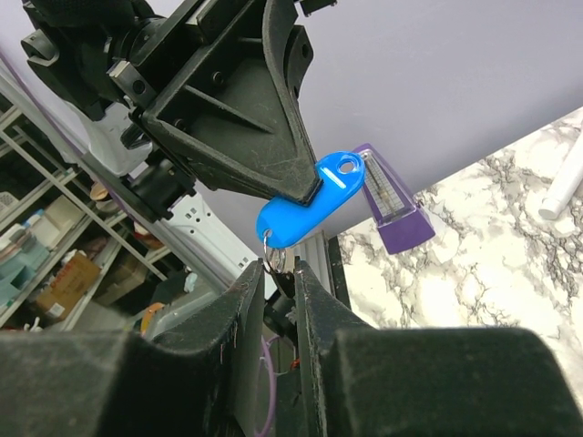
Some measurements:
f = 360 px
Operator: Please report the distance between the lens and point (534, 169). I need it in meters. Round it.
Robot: 0.63m
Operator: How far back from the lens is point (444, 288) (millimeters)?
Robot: 558mm
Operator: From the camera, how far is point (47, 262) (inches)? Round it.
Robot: 82in
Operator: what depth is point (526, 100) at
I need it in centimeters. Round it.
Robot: 70cm
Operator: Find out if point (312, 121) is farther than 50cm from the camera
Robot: yes
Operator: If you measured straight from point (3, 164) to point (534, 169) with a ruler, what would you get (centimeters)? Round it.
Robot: 288cm
